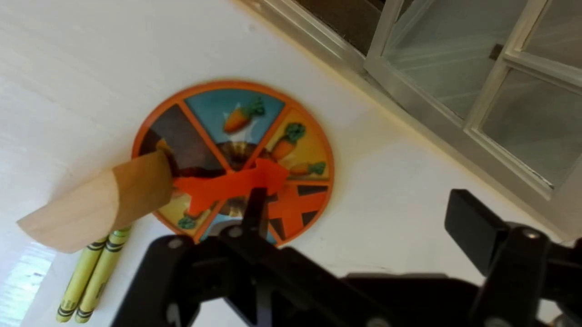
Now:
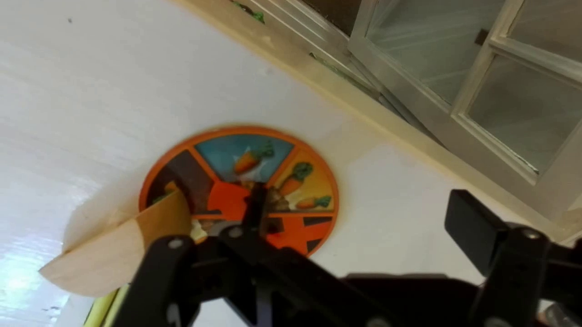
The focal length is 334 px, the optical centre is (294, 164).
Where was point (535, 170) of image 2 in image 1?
[550, 185]
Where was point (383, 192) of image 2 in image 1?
[379, 168]
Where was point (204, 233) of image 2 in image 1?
[189, 197]
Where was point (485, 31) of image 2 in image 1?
[500, 45]
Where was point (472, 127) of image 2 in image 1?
[485, 142]
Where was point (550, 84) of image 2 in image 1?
[567, 97]
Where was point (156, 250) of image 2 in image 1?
on the gripper
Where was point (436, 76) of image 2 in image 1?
[450, 93]
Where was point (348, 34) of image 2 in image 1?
[364, 54]
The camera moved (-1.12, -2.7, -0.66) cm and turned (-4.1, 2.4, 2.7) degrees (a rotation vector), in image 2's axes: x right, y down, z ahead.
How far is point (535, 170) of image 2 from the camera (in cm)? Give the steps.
Same point in image 1: (550, 185)
Lens distortion: small
Corrected for the turn = (550, 185) rotated by (4.1, -2.4, -2.7) degrees = (528, 149)
Parallax in y = 149 - 170 = -21 px
Pixels from centre = 149 - 164 = -15 px
Depth = (focal length × move down - pixels from centre × move ahead) / parallax = (334 × (-2.7) - (-15) × (-0.66)) / (-21) = (-901.8 - 9.9) / (-21) = -911.7 / (-21) = 43.4 cm
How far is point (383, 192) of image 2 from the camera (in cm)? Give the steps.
Same point in image 1: (379, 168)
Lens distortion: small
Corrected for the turn = (379, 168) rotated by (4.1, -2.4, -2.7) degrees = (364, 141)
Parallax in y = 141 - 192 = -51 px
Pixels from centre = 141 - 164 = -23 px
Depth = (focal length × move down - pixels from centre × move ahead) / parallax = (334 × (-2.7) - (-23) × (-0.66)) / (-51) = (-901.8 - 15.18) / (-51) = -916.98 / (-51) = 18.0 cm
